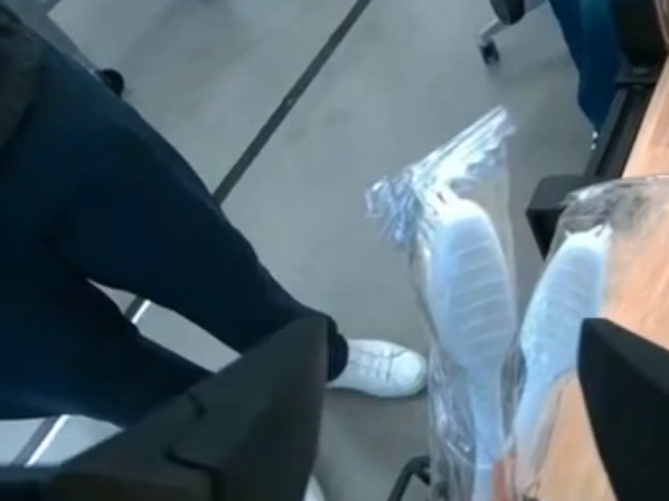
With the gripper as reference, the plastic-wrapped toothbrush near <571, 290> sits to the right.
According to the wrist camera, the plastic-wrapped toothbrush near <571, 290> sits relative to the claw's center line at 0.2 cm up.
The along-axis distance from the fingertips to the plastic-wrapped toothbrush near <571, 290> works out to 1.7 cm.
